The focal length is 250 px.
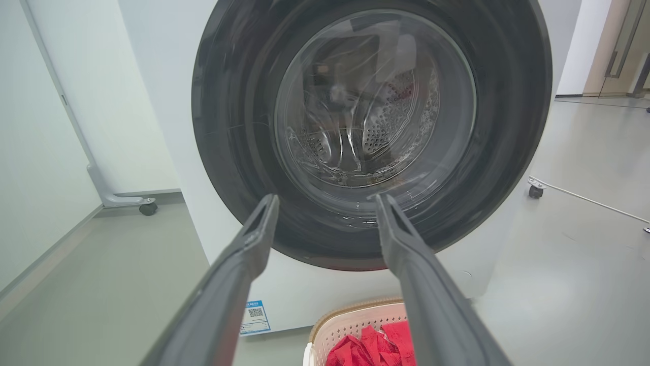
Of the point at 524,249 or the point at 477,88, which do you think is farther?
the point at 524,249

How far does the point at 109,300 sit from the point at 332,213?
0.76 metres

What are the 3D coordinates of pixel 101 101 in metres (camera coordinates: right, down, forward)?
(-0.856, -0.353, 0.906)

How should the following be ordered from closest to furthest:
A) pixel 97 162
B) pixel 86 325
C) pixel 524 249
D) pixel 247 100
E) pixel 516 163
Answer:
1. pixel 247 100
2. pixel 516 163
3. pixel 86 325
4. pixel 524 249
5. pixel 97 162

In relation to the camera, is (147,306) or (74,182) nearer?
(147,306)

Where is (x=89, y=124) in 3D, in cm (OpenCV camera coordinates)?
(-94.4, -27.5, 94.3)

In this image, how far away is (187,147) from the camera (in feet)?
1.12

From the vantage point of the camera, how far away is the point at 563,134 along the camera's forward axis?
5.908 feet

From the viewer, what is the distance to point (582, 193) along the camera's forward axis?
3.570 ft

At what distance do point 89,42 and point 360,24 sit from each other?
1.05 m

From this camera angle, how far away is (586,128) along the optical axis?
1924 mm

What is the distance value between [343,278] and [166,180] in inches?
39.20

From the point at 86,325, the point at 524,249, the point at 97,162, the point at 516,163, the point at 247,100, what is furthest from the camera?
the point at 97,162

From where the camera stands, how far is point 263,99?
312mm

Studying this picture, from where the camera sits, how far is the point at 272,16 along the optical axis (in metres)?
0.26

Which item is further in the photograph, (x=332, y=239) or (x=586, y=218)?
(x=586, y=218)

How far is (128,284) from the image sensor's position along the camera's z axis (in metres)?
0.75

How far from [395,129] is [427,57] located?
108mm

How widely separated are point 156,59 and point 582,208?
58.81 inches

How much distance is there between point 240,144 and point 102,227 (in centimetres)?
110.0

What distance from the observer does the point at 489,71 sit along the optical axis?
0.32 meters

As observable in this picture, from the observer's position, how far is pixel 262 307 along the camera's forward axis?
0.52m

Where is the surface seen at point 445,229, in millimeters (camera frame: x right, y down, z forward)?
(211, 63, 436)
